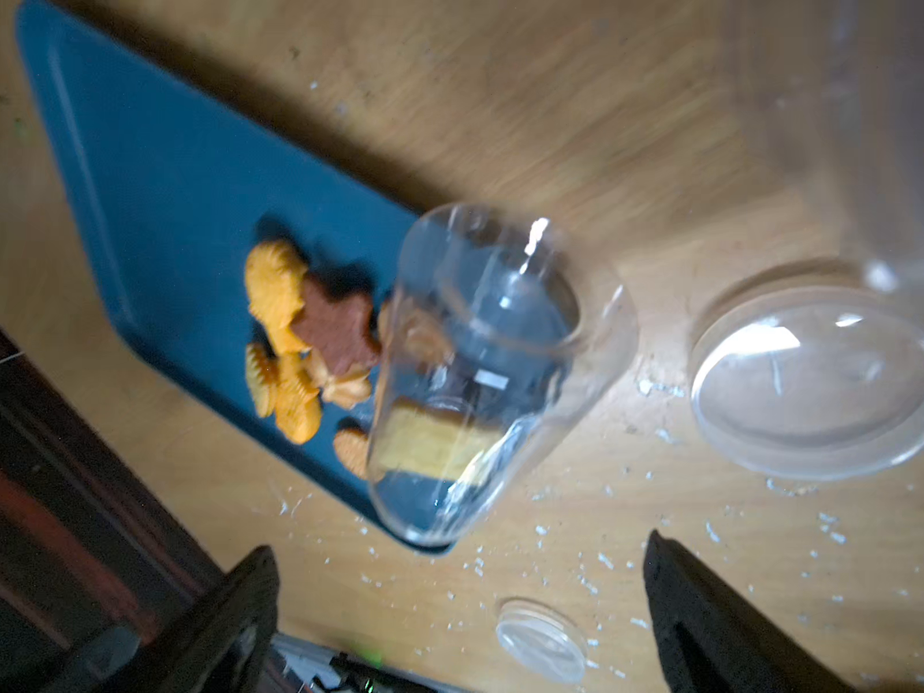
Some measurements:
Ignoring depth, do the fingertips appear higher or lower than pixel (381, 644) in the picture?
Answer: higher
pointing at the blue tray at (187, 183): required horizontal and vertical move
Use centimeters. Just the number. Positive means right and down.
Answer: [-14.6, -6.7]
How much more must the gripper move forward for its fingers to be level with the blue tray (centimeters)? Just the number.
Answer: 15.7
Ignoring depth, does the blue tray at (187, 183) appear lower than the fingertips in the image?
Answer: no
